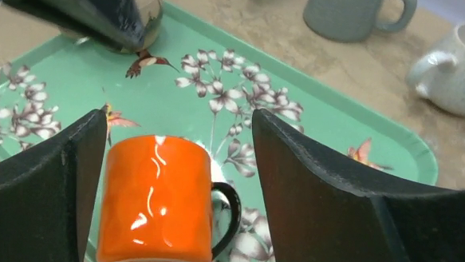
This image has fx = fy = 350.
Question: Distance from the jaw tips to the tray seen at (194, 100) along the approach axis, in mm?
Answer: 155 millimeters from the fingertips.

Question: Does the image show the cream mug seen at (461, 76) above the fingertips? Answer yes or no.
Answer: Yes.

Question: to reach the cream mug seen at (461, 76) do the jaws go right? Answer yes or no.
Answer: Yes.

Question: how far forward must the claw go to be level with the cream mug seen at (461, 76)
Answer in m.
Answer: Approx. 0.15 meters.

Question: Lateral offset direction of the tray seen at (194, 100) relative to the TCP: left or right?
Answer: That's right.

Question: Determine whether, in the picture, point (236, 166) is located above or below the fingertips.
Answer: In the picture, point (236, 166) is below the fingertips.

